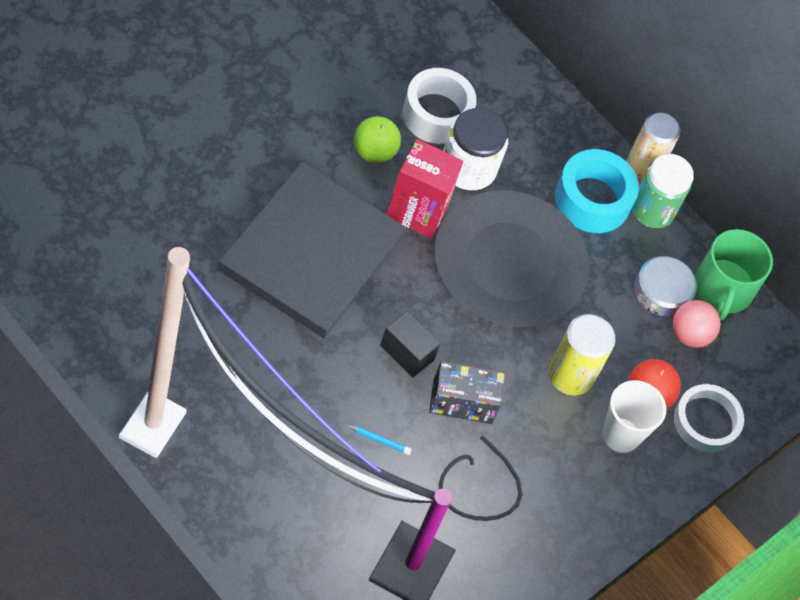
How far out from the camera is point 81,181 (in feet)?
9.885

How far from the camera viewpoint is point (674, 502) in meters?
2.923

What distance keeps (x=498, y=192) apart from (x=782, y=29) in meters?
0.477

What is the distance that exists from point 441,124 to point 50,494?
0.827 metres

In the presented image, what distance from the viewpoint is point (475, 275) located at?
304.2cm

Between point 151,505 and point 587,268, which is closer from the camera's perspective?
point 151,505

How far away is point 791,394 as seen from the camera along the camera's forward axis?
119.64 inches

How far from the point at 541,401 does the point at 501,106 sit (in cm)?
49.2

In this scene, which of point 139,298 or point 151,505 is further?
point 139,298

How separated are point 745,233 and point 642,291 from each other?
17.1cm

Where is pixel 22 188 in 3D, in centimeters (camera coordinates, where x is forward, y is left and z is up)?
(299.1, 52.8, 15.6)

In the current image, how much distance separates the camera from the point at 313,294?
295.8 cm

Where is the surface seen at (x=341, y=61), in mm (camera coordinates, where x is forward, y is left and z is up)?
(3190, 87, 356)

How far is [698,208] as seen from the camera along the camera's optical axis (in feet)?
11.531

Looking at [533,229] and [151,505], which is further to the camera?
[533,229]

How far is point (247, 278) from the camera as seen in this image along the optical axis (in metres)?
2.953

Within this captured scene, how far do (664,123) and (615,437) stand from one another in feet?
1.558

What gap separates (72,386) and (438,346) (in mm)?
497

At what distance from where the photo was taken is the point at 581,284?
10.014 ft

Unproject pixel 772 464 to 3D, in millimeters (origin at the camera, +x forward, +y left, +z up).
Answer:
(3744, -652, -288)

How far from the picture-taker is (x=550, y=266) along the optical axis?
10.075 ft
